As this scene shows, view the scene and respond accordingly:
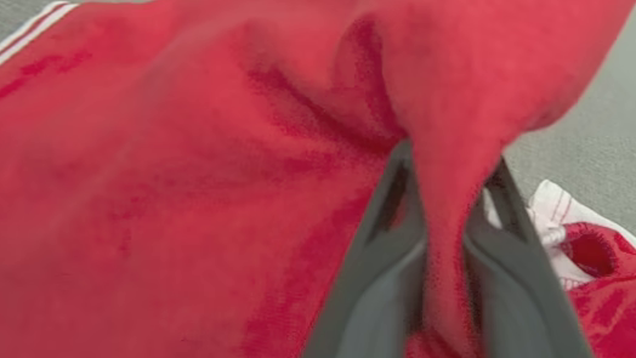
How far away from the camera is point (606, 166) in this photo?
316mm

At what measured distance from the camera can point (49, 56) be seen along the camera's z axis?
9.17 inches

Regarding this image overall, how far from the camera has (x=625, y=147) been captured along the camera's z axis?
0.337 meters

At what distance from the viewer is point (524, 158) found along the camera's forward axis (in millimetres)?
297

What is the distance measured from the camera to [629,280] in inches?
8.09
